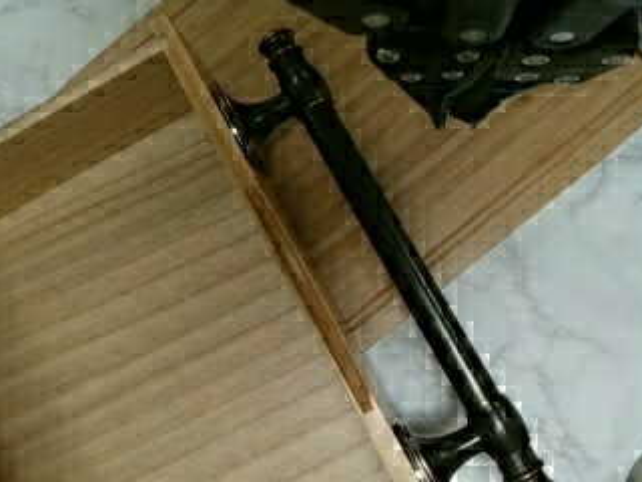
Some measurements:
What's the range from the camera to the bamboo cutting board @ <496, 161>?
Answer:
about 43.0 centimetres
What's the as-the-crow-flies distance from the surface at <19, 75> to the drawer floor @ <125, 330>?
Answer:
about 21.7 centimetres
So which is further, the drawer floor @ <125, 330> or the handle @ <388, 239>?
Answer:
the drawer floor
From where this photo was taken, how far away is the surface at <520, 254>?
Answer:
about 42.8 centimetres
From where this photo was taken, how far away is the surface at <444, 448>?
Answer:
about 34.0 centimetres
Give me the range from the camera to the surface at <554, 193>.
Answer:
about 42.8 centimetres
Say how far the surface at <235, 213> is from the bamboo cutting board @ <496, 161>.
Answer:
about 18.7 centimetres
